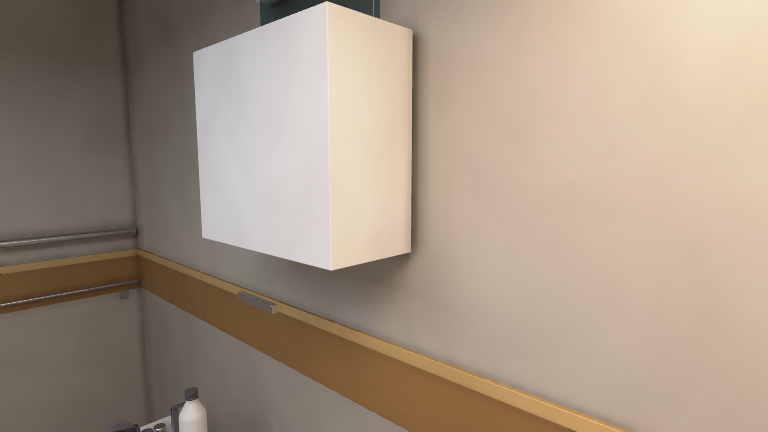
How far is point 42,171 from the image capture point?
1.83 m

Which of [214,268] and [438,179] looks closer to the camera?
[438,179]

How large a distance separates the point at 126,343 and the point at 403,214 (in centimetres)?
184.8

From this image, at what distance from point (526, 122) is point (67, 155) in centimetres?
195.8

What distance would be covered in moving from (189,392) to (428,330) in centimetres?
77.1

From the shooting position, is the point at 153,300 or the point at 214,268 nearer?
the point at 214,268

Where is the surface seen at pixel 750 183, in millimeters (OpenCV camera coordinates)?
(459, -41, 556)

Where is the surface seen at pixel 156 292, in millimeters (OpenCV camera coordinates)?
(-1023, 344, 1994)

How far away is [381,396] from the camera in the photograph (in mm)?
1044

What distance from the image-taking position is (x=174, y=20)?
1634mm

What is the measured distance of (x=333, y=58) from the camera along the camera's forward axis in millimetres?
741

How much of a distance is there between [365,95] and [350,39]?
3.82 inches

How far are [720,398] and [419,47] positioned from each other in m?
0.75

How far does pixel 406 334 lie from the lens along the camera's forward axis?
979 millimetres

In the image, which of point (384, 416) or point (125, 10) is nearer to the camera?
point (384, 416)

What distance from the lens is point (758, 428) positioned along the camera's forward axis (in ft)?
1.88

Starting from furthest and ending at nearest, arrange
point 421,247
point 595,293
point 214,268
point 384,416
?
point 214,268 > point 384,416 > point 421,247 > point 595,293

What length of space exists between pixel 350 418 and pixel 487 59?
0.91 m

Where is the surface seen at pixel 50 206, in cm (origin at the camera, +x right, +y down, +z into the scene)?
(-139.9, -4.0, 186.0)

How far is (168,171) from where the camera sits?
179.6 centimetres

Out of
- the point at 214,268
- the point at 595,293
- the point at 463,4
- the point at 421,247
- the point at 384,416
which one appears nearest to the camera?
the point at 595,293

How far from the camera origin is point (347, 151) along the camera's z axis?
2.562 ft

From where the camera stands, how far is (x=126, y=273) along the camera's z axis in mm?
2078
